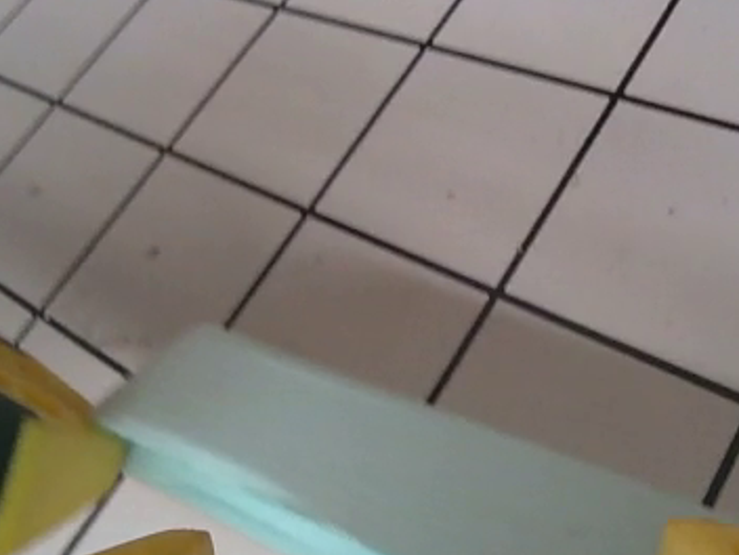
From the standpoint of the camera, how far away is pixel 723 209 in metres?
0.296

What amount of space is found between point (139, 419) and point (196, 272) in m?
0.181

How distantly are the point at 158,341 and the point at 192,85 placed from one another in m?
0.151

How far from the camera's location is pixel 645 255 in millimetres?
299

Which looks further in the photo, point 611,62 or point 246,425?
point 611,62

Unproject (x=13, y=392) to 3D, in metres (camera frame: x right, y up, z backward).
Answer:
(-0.078, -0.025, -0.186)

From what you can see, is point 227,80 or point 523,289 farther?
point 227,80

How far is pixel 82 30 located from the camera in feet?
1.660

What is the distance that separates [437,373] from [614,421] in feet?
0.219

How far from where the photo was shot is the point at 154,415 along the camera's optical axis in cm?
20.1

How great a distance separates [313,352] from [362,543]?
17.3 cm

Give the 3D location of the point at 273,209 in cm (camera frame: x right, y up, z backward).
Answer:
(-4.3, 3.1, -37.8)

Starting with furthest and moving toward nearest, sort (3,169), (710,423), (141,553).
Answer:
(3,169)
(710,423)
(141,553)

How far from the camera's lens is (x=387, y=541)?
16.2cm

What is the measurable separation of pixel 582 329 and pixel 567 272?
2.4cm

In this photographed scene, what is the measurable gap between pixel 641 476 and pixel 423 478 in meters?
0.120

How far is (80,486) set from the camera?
199 millimetres

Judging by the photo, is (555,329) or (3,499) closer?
(3,499)

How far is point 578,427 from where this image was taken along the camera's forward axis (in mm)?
278

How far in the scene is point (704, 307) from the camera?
281 mm

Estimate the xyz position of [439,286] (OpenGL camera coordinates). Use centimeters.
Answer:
(2.8, -0.4, -32.6)

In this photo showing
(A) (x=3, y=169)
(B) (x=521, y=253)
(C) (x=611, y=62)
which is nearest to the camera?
(B) (x=521, y=253)

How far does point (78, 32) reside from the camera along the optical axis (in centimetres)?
50.7
